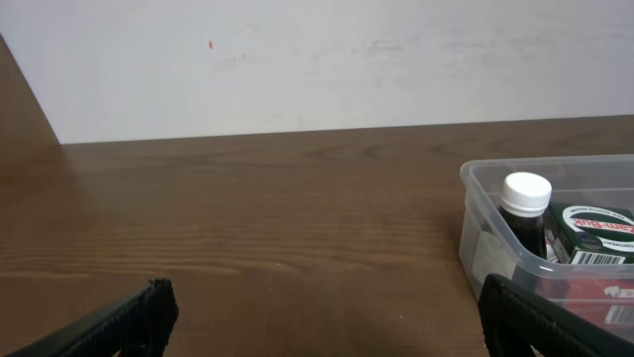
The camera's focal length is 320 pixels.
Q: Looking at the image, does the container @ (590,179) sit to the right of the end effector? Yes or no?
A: Yes
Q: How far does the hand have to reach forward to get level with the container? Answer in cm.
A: 19 cm
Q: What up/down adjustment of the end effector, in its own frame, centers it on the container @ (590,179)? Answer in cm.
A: Down by 6 cm
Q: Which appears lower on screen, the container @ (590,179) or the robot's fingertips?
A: The robot's fingertips
